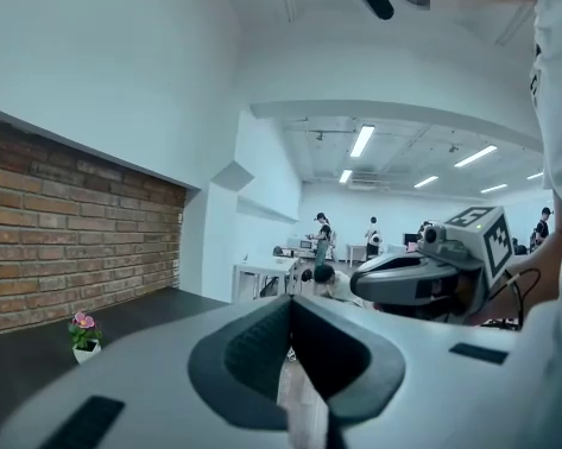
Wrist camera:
**Question:** Distance of the point at (439,146) from the lens?
1: 1.78 meters
2: 4.24 meters
3: 1.16 meters
4: 2.75 meters
**Answer:** 4: 2.75 meters

**Question:** which of the point at (282,183) and the point at (244,241) does the camera see from farther away
1: the point at (282,183)
2: the point at (244,241)
**Answer:** 1: the point at (282,183)

**Question:** The point at (380,126) is it farther from camera than the point at (261,263)?
1: No
2: Yes
**Answer:** 2: Yes

**Question:** Would you say the point at (213,61) sits under 2 meters away from the camera?
1: No
2: Yes
**Answer:** 2: Yes

**Question:** Compute the depth of the point at (136,169) in camera coordinates.
1: 1.11 meters
2: 0.68 meters
**Answer:** 2: 0.68 meters

**Question:** Please compute the straight-line distance between the point at (136,169) and the point at (380,126).
1: 15.25 meters
2: 7.29 meters
3: 3.49 meters
**Answer:** 3: 3.49 meters

**Question:** What's the as-the-crow-flies distance from the point at (213,61) to the point at (244,241)?
1: 1.92 meters
2: 3.77 meters
**Answer:** 1: 1.92 meters

